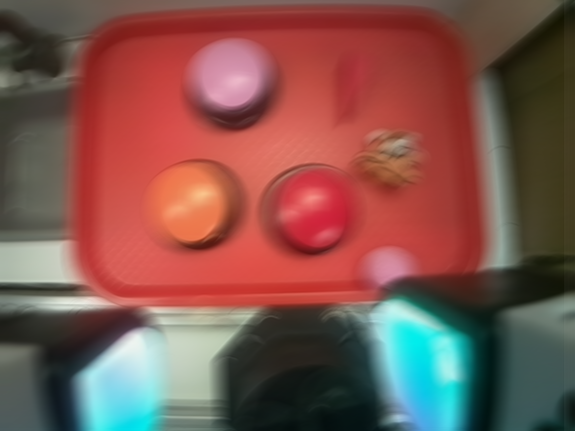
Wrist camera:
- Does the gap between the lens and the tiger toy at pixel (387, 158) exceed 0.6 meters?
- Nope.
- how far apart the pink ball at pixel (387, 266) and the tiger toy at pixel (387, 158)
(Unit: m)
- The pink ball at pixel (387, 266) and the tiger toy at pixel (387, 158) are 0.100 meters apart.
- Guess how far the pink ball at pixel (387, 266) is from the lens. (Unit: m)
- The depth at the pink ball at pixel (387, 266) is 0.272 meters.
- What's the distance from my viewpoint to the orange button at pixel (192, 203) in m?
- The orange button at pixel (192, 203) sits 0.262 meters from the camera.
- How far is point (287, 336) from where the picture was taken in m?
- Measured from the camera, point (287, 336) is 0.262 meters away.
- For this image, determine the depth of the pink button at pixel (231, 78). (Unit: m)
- The pink button at pixel (231, 78) sits 0.274 meters from the camera.
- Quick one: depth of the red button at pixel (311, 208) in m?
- The range from the camera to the red button at pixel (311, 208) is 0.264 meters.
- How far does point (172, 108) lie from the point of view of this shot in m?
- The range from the camera to point (172, 108) is 0.303 meters.
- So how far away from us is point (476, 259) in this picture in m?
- Point (476, 259) lies at roughly 0.285 meters from the camera.
